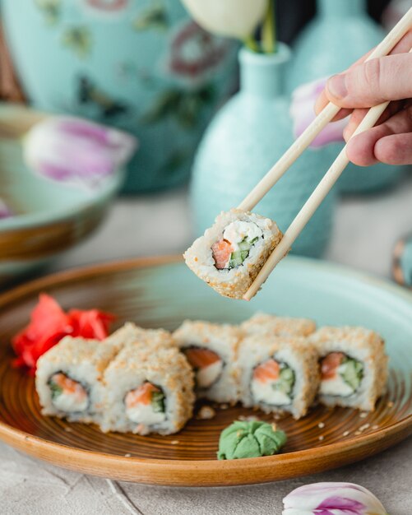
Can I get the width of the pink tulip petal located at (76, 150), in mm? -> 38 mm
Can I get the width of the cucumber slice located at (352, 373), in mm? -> 10 mm
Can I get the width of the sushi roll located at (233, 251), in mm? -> 36 mm
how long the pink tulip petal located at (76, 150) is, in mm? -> 64 mm
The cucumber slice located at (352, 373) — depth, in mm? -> 567 mm
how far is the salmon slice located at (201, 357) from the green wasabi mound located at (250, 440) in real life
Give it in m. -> 0.07 m
